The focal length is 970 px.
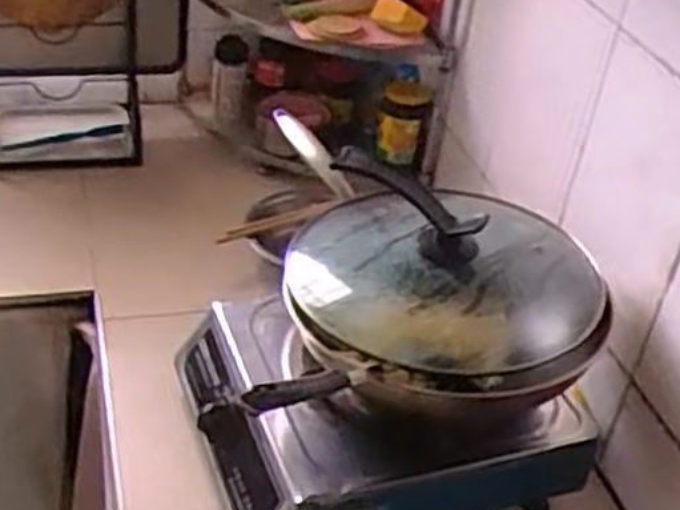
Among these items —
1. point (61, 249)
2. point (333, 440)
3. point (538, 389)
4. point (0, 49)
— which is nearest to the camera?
point (538, 389)

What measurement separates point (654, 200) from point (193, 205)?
67.7 cm

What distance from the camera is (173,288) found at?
1.244 metres

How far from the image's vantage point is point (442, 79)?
139.3 cm

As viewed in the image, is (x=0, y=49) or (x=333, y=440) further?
(x=0, y=49)

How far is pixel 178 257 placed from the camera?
1.294m

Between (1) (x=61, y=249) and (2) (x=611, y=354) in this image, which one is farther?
(1) (x=61, y=249)

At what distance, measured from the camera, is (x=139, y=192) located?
1.471m

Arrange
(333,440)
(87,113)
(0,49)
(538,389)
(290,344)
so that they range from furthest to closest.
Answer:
(87,113) > (0,49) > (290,344) > (333,440) > (538,389)

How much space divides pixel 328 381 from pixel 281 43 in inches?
31.38

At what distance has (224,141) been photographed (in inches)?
62.08

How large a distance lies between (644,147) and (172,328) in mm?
595

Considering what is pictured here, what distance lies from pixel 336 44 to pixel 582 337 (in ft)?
2.153

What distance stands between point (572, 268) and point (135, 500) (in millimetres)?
568

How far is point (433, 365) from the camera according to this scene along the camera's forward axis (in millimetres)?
869

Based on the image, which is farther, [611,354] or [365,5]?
[365,5]

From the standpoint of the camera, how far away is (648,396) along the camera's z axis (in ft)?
3.248

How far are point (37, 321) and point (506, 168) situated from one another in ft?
2.111

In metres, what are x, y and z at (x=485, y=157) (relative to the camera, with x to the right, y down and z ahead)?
(0.196, -0.132, 1.325)

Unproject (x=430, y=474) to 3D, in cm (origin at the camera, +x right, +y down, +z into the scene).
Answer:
(8.4, 20.5, 91.4)

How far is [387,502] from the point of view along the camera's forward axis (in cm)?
91.6

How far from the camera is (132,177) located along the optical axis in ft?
4.983

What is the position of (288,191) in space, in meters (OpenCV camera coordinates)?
(-0.076, -0.093, 1.418)
